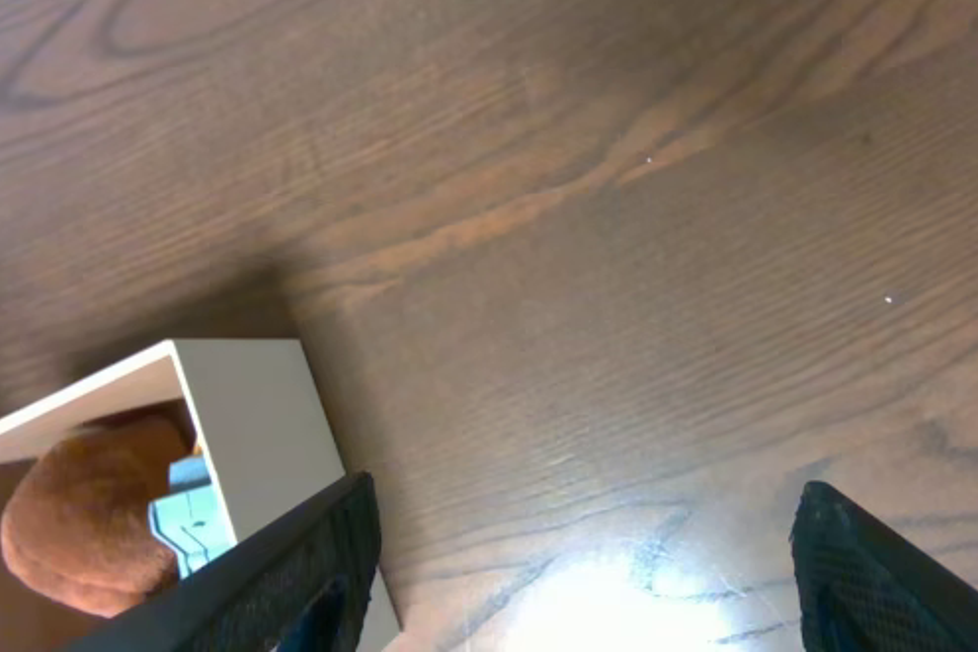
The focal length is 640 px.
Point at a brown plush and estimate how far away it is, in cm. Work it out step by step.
Pixel: (85, 556)
Endpoints: (84, 610), (98, 431)
Size in the image = √((98 - 84)² + (610 - 431)²) = 180 px
Real size ≈ 9.1 cm
Depth = focal length × real size / size in the image = 640 × 9.1 / 180 = 32.4 cm
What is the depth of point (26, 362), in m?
0.43
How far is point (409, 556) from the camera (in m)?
0.37
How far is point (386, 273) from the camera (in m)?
0.39
